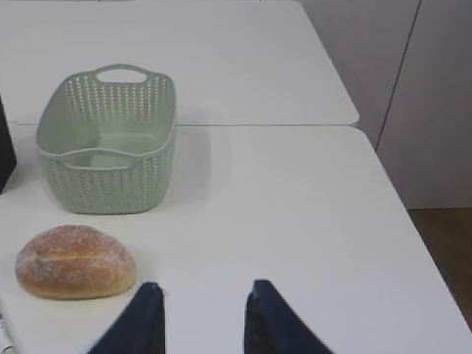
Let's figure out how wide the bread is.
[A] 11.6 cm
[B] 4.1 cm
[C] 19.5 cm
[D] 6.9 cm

D

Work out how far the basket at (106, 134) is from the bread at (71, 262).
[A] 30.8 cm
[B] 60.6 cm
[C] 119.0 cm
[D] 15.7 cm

A

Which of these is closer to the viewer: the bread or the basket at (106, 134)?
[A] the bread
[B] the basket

A

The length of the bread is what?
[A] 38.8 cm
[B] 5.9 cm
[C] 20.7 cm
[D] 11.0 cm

D

